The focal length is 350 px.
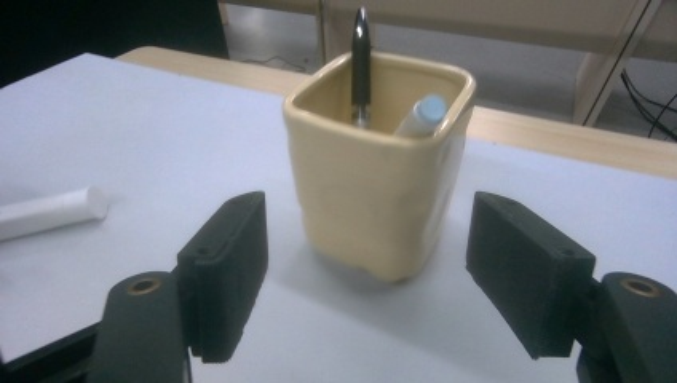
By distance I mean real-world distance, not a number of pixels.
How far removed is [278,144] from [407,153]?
8.45 inches

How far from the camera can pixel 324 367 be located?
0.188 metres

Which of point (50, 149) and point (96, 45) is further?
point (96, 45)

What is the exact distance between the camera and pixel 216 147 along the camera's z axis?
1.114 ft

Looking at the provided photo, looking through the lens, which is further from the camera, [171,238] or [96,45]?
[96,45]

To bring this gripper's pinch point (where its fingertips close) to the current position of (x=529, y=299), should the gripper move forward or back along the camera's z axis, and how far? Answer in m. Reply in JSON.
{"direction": "back", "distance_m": 0.038}

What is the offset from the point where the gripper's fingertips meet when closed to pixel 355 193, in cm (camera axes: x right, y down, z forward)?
(0.0, -0.5, 6.0)

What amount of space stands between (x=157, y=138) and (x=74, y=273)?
0.162m

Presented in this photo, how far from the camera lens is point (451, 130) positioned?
0.498 ft

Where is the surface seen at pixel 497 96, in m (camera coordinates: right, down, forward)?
(0.806, -0.481, 1.750)

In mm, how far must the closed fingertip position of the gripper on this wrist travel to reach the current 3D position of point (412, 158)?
45

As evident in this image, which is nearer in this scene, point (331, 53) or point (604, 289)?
point (604, 289)

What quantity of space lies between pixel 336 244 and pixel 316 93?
0.301 feet

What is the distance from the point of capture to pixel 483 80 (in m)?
1.870

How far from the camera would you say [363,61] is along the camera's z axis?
198 millimetres

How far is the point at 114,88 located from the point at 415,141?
447mm

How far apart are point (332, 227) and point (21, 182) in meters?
0.304

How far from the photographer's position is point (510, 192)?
28.0 cm

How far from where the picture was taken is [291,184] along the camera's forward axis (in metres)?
0.296

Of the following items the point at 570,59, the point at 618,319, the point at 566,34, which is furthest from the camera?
the point at 570,59

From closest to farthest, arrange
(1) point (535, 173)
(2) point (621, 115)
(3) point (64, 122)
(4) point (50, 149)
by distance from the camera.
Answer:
(1) point (535, 173), (4) point (50, 149), (3) point (64, 122), (2) point (621, 115)

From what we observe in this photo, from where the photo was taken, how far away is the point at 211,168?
1.039 ft

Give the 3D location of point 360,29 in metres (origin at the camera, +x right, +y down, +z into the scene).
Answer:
(0.012, -0.091, 0.195)

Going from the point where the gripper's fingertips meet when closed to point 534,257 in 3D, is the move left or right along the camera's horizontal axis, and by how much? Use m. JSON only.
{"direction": "right", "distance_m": 0.032}

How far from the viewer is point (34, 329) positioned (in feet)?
0.688

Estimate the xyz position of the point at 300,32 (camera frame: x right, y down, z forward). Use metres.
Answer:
(-0.251, -1.075, 2.340)

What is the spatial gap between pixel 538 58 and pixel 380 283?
7.713ft
